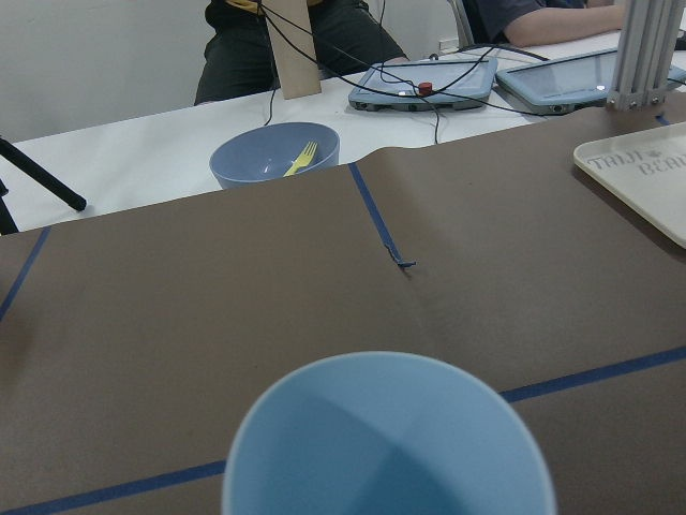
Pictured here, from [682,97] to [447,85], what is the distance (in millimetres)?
456

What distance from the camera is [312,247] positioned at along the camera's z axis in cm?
52.3

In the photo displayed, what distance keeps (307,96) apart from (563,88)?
56.2 centimetres

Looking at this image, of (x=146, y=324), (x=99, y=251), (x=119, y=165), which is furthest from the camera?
(x=119, y=165)

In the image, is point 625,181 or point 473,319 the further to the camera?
point 625,181

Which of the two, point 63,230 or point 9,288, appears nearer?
point 9,288

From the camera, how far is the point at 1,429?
388 millimetres

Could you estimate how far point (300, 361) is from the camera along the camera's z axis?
40.3 cm

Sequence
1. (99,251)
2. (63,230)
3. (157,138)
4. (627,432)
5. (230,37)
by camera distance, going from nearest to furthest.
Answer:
(627,432) → (99,251) → (63,230) → (157,138) → (230,37)

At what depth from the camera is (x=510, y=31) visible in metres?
1.22

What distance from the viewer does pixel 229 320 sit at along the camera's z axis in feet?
1.49

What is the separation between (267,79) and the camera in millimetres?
1389

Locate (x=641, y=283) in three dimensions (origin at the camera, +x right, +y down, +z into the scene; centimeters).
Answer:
(25.0, 2.0, 41.8)

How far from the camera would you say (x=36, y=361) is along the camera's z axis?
0.44 m

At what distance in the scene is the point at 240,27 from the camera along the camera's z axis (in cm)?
143.9

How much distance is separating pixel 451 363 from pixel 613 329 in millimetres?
128

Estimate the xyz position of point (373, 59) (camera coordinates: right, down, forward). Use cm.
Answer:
(8.2, -54.6, 135.6)

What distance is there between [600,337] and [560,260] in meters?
0.10

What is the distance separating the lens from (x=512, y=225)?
507 millimetres

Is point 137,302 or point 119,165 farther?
point 119,165

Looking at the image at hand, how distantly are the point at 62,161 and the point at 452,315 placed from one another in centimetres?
99.2

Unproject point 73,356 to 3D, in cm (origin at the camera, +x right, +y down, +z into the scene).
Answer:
(-24.0, 8.6, 44.2)

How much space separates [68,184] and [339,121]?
0.55 m
